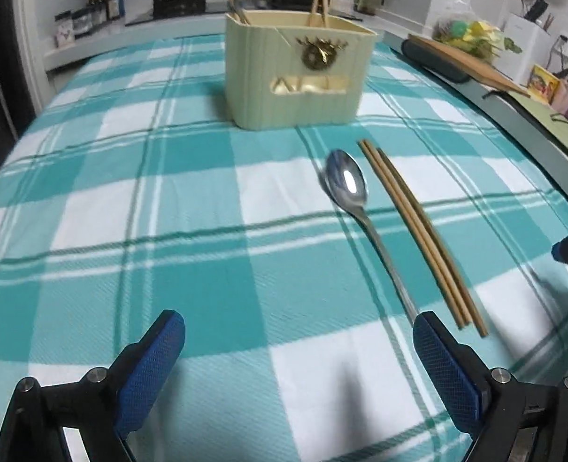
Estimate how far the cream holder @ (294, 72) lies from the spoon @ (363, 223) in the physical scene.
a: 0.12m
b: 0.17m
b
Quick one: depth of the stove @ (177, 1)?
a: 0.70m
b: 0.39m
a
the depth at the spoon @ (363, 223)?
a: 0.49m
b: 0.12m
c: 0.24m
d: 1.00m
c
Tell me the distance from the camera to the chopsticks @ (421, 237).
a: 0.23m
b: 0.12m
a
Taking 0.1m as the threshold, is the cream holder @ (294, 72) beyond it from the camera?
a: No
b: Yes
b
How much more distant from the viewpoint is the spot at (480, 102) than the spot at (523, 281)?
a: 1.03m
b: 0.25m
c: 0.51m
b
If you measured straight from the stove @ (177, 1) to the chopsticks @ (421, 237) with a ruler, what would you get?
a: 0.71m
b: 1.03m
b
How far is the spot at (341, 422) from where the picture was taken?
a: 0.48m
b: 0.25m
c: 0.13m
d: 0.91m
c
